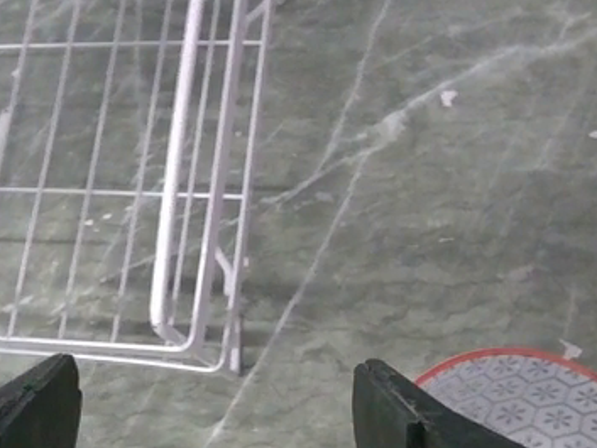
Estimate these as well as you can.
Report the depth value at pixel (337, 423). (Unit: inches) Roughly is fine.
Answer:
13 in
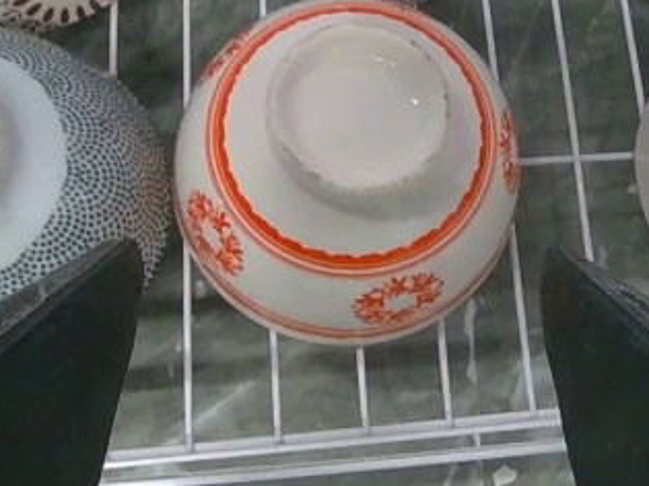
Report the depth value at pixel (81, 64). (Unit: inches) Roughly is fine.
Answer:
10 in
